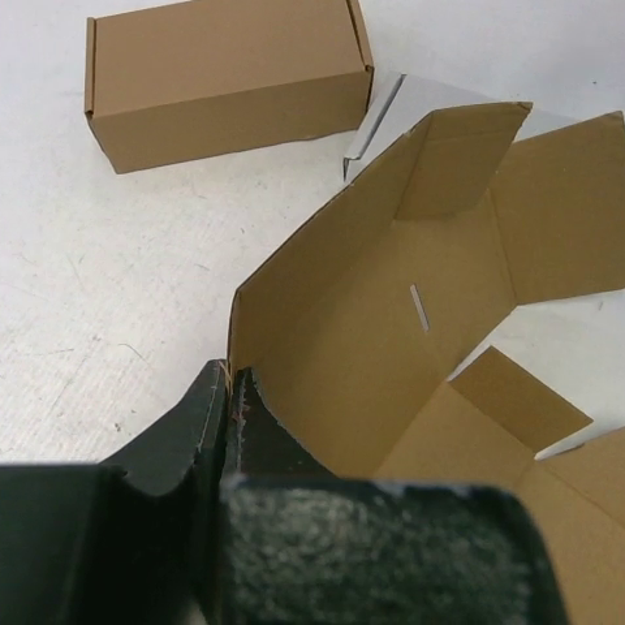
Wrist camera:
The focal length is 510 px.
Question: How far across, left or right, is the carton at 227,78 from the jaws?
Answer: 1.2 cm left.

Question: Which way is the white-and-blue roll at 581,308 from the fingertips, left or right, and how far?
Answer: This photo doesn't show any white-and-blue roll.

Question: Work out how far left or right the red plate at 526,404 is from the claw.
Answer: This photo doesn't show any red plate.

